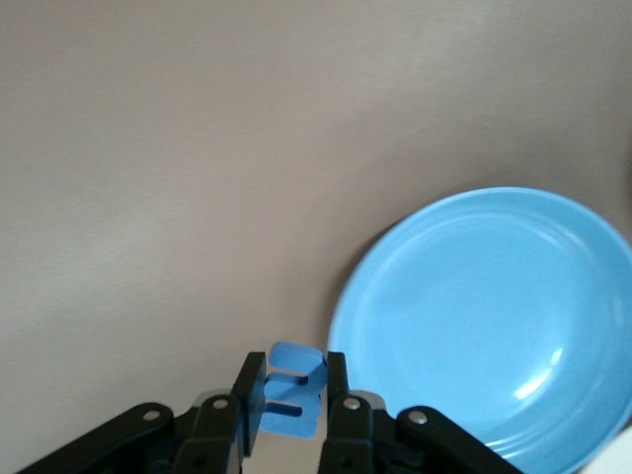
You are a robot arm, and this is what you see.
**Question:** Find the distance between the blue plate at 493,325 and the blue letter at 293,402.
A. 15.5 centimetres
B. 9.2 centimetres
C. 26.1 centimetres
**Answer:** A

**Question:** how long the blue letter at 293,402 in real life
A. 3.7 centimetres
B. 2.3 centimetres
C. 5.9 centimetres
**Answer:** A

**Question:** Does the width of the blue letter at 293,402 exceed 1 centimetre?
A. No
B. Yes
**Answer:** B

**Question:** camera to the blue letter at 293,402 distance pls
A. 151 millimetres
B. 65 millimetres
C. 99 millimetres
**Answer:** A

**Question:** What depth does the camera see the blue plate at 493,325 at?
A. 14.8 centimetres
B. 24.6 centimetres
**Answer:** B

